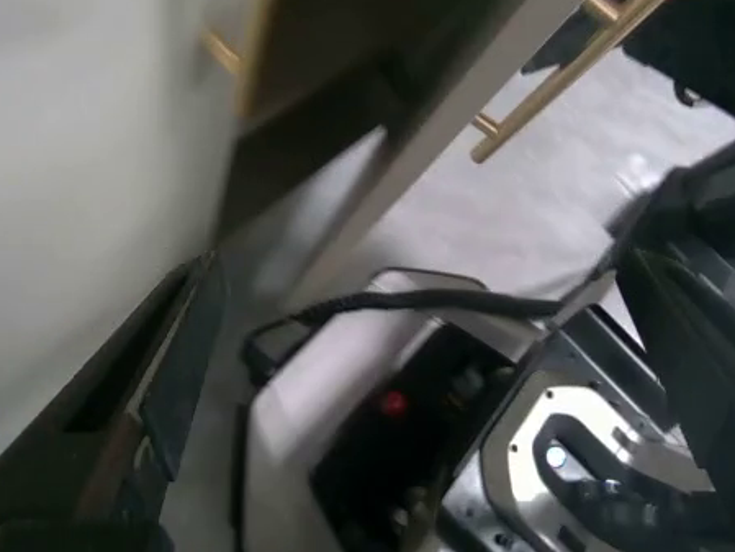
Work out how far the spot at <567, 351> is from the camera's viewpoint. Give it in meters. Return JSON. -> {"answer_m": 0.476}
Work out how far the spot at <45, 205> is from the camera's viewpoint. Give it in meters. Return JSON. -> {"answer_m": 0.277}
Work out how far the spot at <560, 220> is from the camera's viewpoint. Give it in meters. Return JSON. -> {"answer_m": 1.103}
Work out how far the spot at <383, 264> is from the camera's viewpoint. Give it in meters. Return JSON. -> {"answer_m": 0.901}
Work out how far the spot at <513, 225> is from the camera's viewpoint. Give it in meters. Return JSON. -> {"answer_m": 1.037}
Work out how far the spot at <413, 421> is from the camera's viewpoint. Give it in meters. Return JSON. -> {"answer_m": 0.593}
